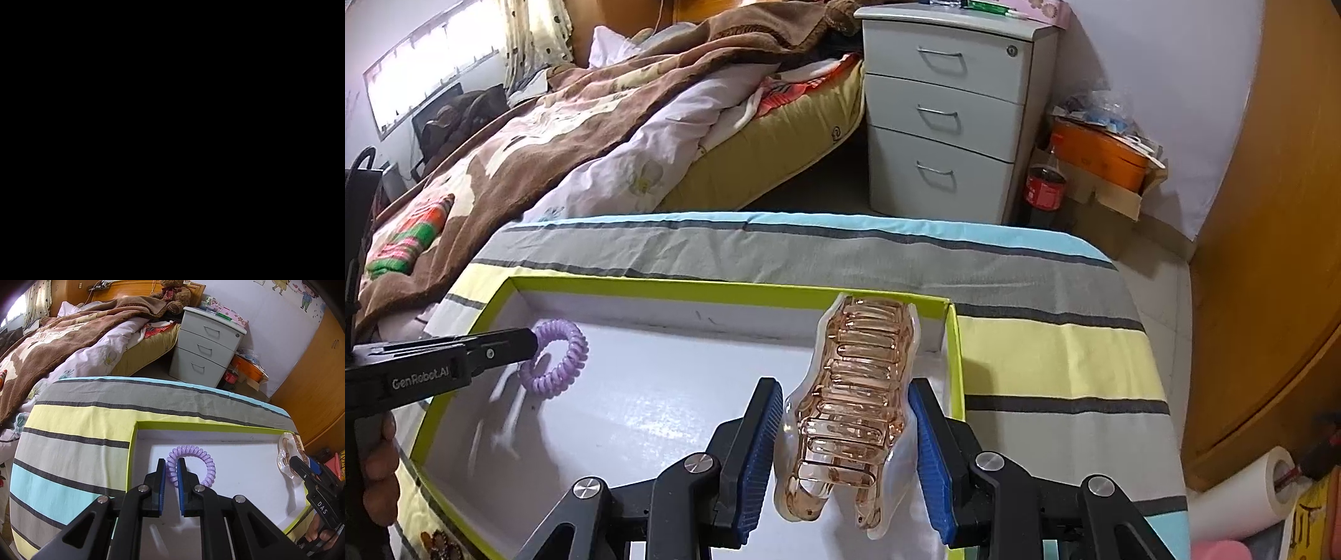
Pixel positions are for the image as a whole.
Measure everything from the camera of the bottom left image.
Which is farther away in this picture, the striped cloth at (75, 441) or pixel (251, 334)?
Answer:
Looks like pixel (251, 334).
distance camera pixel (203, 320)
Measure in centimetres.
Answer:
It's about 58.0cm away.
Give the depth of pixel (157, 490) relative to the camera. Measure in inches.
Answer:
Pixel (157, 490) sits about 2.9in away.
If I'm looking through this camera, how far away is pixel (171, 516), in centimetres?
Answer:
Its depth is about 10.5cm.
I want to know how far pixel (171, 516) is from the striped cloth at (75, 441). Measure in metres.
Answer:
Approximately 0.130m.
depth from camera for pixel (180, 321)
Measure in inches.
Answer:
Roughly 27.0in.
